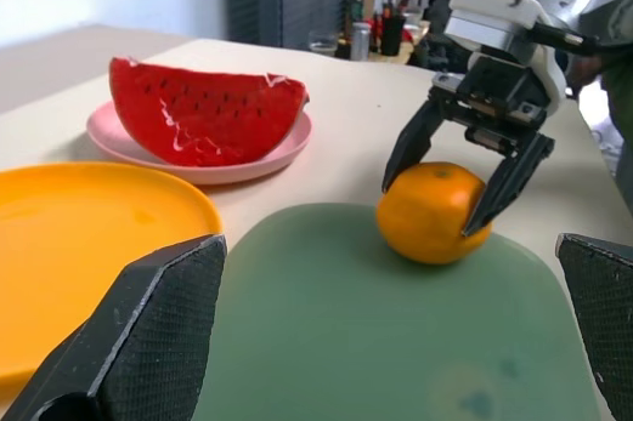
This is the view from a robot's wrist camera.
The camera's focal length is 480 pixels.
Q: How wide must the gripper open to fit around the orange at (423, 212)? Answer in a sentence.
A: My estimate is 5.5 cm.
